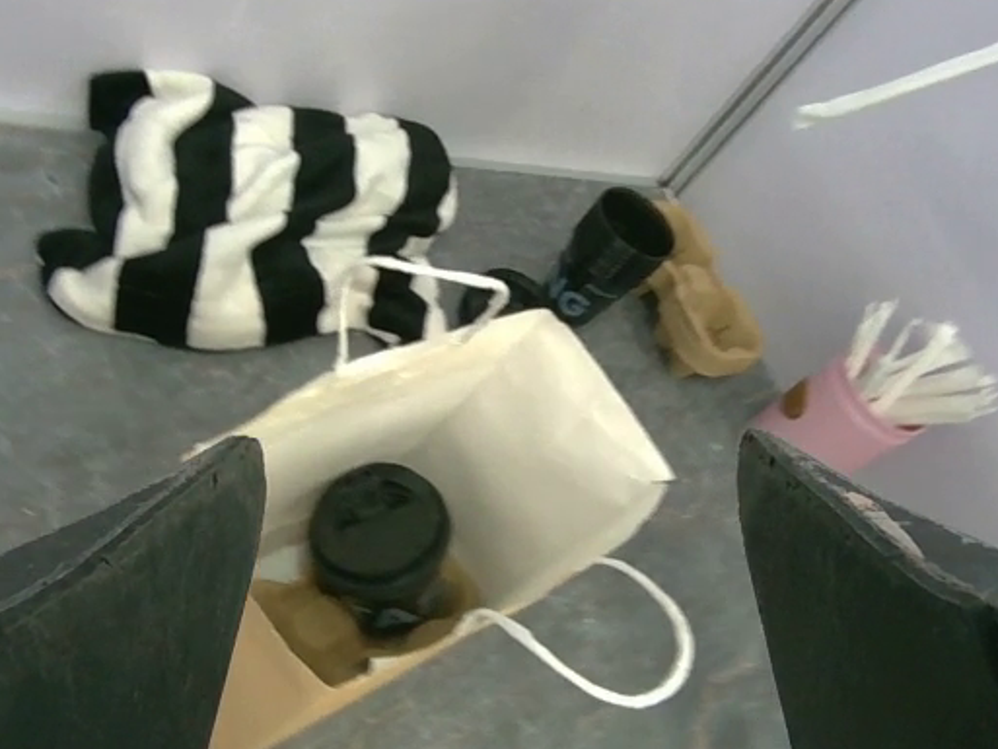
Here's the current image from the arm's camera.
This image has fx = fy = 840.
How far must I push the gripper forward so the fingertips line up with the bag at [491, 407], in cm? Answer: Still 22.0 centimeters.
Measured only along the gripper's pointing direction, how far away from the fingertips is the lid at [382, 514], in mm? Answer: The lid at [382, 514]: 172 millimeters.
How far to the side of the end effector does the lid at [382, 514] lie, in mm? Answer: 75 millimeters left, approximately.
